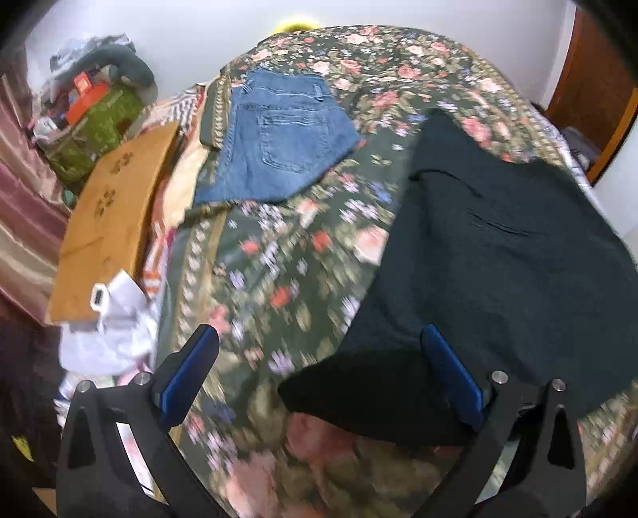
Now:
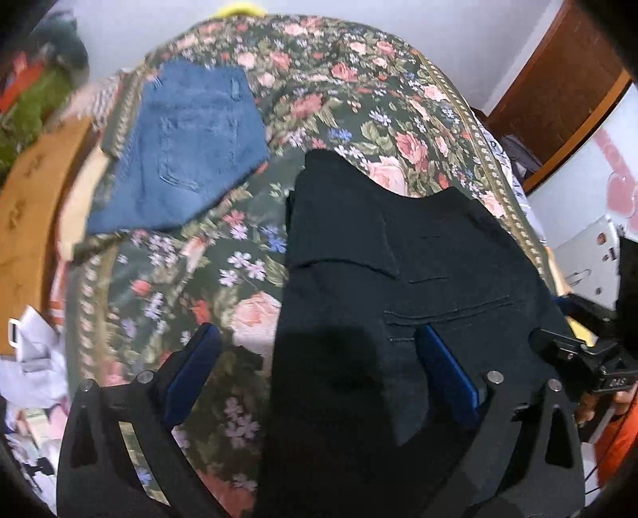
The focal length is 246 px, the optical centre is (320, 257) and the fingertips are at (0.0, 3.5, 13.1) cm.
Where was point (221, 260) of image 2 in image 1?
[339, 204]
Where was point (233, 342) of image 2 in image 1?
[358, 259]
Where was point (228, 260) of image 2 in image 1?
[344, 204]
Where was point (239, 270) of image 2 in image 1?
[355, 211]
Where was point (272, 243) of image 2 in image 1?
[379, 195]
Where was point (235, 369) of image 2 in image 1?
[359, 279]
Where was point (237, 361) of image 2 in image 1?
[361, 273]
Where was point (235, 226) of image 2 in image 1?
[347, 183]
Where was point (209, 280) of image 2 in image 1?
[330, 218]
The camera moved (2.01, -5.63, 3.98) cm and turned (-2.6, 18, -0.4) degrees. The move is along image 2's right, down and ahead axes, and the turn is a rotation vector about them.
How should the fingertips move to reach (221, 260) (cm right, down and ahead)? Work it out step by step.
Match in image 1: (339, 204)
Lens distortion: small
With the camera's turn undone = (339, 204) rotated by (2.6, -18, 0.4) degrees = (261, 190)
Parallax in y = 190 − 260 = -70 px
Pixels from centre = 190 − 257 = -67 px
Depth = (focal length × move down − pixels from centre × move ahead) / parallax = (246 × (-5.63) − (-67) × 3.98) / (-70) = (-1384.98 − (-266.66)) / (-70) = -1118.32 / (-70) = 16.0 cm
Right of the camera ≈ -6.8 cm
Down from the camera ≈ 0.2 cm
From the fingertips = (right, down, depth) − fingertips = (-6.8, 0.2, 16.0) − (0.0, 3.5, 13.1) = (-6.8, -3.3, 2.9) cm
Would closing now pinch that exact spot? no
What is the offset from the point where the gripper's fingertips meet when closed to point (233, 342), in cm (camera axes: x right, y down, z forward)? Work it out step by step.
Match in image 1: (358, 259)
Lens distortion: too large to triangulate
Depth ≈ 12.3 cm
Right of the camera ≈ -4.8 cm
Down from the camera ≈ 4.7 cm
From the fingertips = (right, down, depth) − fingertips = (-4.8, 4.7, 12.3) − (0.0, 3.5, 13.1) = (-4.8, 1.2, -0.8) cm
Would closing now pinch that exact spot? maybe
